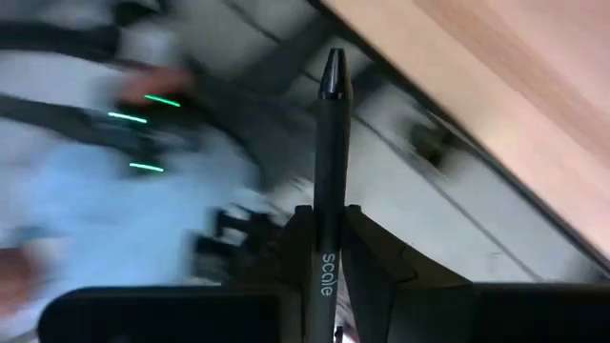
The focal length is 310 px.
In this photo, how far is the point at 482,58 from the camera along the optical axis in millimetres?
217

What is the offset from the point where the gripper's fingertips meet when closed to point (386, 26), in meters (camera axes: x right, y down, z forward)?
(0.058, -0.137, 0.145)

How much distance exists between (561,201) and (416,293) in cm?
29.9

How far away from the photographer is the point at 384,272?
6.7 centimetres

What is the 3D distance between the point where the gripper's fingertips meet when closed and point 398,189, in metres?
0.271

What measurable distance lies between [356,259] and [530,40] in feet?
0.619

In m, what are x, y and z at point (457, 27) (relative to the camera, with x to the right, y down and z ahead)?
(0.106, -0.098, 0.211)

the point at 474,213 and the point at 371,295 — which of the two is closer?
the point at 371,295

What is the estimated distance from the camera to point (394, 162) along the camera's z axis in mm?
351

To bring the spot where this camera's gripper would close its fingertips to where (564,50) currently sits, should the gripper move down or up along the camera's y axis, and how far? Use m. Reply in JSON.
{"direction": "up", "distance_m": 0.087}

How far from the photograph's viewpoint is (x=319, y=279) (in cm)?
10.6

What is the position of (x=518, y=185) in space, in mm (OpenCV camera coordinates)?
(204, 15, 291)

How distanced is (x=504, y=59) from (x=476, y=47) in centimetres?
2.0

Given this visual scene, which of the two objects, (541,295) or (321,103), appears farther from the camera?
(321,103)

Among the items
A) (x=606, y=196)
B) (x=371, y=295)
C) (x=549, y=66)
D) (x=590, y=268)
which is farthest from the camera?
(x=590, y=268)

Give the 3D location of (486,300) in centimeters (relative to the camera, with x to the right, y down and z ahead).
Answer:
(2.2, 1.6, 3.6)

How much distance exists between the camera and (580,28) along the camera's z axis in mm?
164

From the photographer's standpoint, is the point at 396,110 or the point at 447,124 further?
the point at 396,110

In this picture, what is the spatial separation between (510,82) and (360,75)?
0.469 feet

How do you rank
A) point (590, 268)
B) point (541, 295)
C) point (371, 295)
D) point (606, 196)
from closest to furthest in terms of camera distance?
point (541, 295) < point (371, 295) < point (606, 196) < point (590, 268)

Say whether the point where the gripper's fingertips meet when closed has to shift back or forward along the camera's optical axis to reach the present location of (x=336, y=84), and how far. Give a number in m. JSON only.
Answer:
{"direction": "back", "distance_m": 0.023}

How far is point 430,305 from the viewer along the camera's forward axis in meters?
0.049

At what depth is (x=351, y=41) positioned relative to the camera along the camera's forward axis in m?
0.298

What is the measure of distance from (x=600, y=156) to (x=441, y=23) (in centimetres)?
14.4

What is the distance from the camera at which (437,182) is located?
13.37 inches

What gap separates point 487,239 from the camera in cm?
35.1

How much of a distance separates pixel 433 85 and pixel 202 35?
26.5 cm
